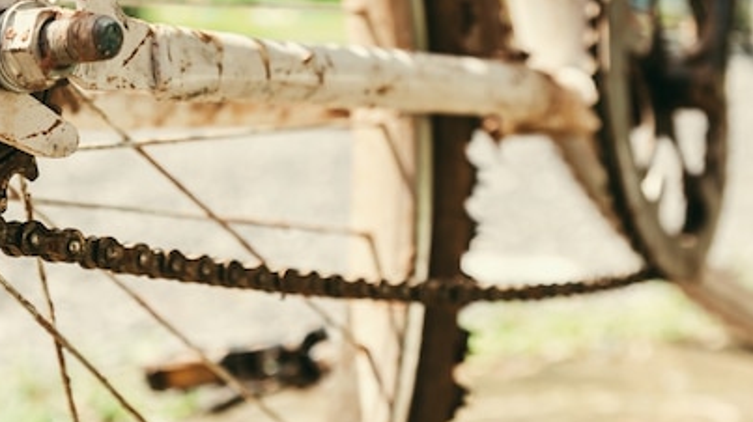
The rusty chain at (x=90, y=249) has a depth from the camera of 641 mm.
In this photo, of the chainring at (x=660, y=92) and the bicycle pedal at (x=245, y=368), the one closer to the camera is the chainring.
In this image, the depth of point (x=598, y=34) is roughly 892 mm.
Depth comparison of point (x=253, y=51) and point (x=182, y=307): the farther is point (x=182, y=307).
